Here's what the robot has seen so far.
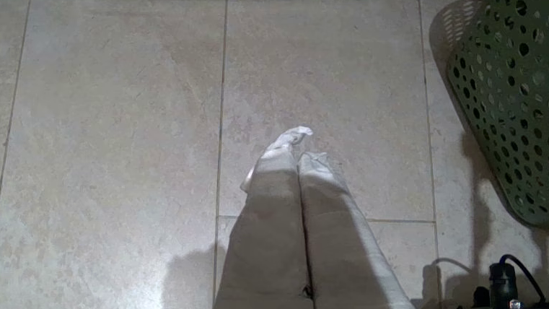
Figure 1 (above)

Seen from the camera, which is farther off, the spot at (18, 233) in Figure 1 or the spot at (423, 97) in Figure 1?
the spot at (423, 97) in Figure 1

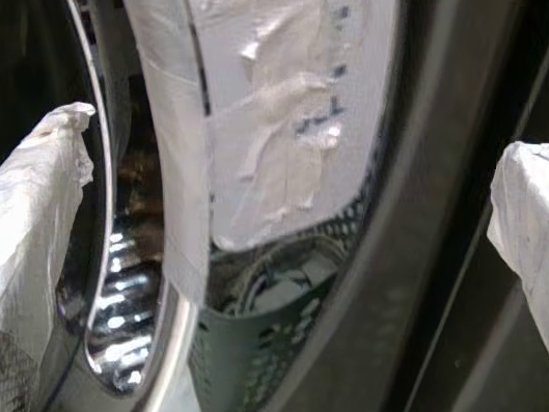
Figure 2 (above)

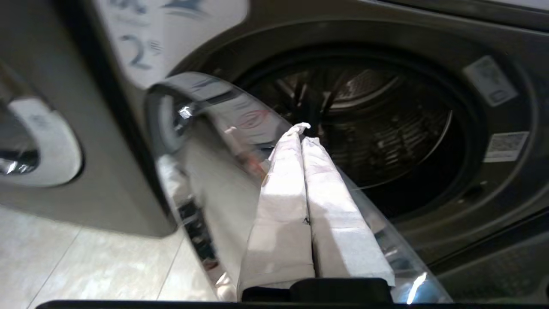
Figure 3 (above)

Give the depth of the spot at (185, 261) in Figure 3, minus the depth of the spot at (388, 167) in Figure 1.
138 mm

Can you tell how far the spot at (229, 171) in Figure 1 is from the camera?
about 711 mm

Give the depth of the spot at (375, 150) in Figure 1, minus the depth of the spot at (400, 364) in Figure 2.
380 mm

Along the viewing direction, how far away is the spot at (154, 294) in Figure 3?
about 814 mm

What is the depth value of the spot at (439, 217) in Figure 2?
about 274 mm

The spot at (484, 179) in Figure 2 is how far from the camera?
about 263 mm

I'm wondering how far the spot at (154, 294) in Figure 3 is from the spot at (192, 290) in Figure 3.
about 111 mm

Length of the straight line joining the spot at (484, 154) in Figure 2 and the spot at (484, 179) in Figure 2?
about 14 mm

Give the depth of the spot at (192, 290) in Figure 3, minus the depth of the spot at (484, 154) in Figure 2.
578 mm

